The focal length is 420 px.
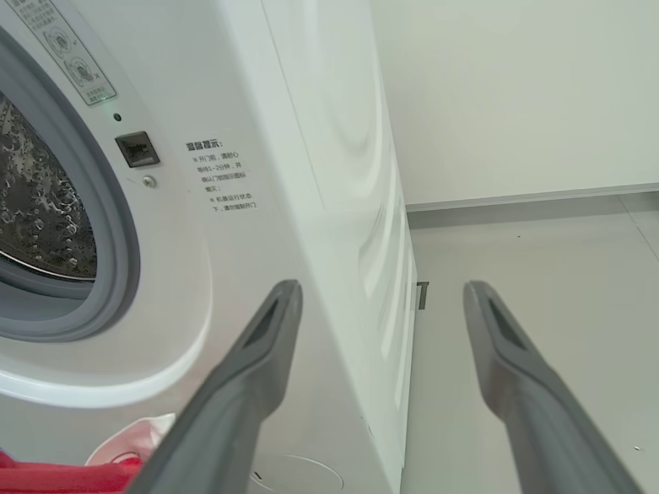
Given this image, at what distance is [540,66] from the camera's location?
69.6 cm

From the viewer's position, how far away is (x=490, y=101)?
2.435ft

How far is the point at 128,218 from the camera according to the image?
29.9cm

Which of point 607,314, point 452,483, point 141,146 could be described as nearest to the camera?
point 141,146

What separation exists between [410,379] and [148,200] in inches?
17.29

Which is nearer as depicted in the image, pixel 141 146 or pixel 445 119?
pixel 141 146

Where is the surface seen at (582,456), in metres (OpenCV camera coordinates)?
(0.038, 0.031, 0.056)

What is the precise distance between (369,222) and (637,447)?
411mm

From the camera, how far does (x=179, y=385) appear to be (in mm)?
361

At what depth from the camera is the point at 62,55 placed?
0.245 metres

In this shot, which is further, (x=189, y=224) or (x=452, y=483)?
(x=452, y=483)

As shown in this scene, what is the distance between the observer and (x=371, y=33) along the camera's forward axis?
57.2cm

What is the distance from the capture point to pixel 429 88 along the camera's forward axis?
2.476ft

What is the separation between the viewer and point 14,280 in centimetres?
45.4

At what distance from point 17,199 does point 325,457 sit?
39.7cm

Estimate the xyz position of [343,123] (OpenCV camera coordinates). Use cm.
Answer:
(1.1, -11.0, 37.7)

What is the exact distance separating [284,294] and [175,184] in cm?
19.6
